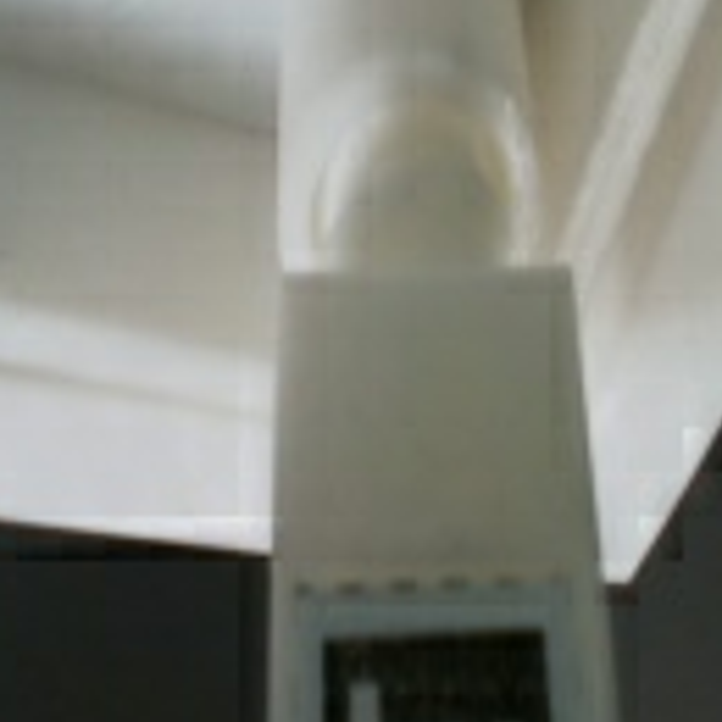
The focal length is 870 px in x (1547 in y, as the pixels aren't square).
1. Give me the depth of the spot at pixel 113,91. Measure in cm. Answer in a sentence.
The camera is 12.7 cm from the spot at pixel 113,91.
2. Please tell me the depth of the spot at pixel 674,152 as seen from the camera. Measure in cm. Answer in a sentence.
It's about 10.6 cm away.
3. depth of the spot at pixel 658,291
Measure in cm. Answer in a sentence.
The camera is 11.8 cm from the spot at pixel 658,291.
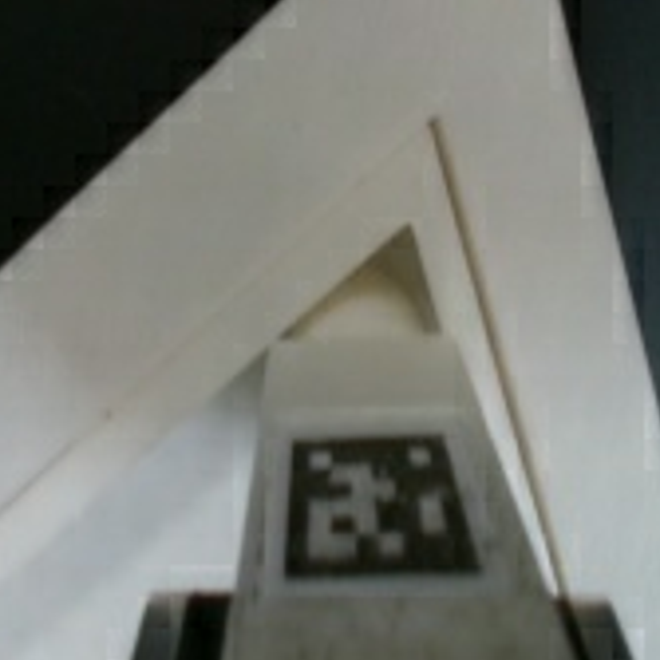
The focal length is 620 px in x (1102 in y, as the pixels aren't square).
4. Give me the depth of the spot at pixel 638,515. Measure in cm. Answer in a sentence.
The camera is 10.5 cm from the spot at pixel 638,515.
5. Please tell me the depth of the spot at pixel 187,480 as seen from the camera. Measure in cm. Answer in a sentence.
It's about 13.4 cm away.
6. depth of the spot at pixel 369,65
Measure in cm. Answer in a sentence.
The camera is 9.5 cm from the spot at pixel 369,65.
